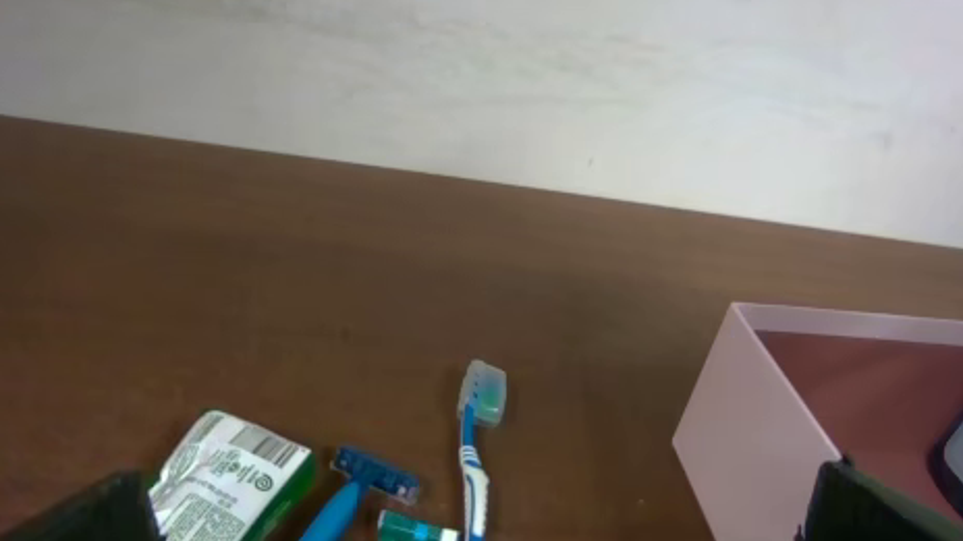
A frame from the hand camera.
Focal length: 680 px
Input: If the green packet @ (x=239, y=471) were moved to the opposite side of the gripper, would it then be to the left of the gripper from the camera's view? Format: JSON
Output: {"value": "no"}
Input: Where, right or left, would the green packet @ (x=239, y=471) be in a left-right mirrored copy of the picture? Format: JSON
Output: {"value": "right"}
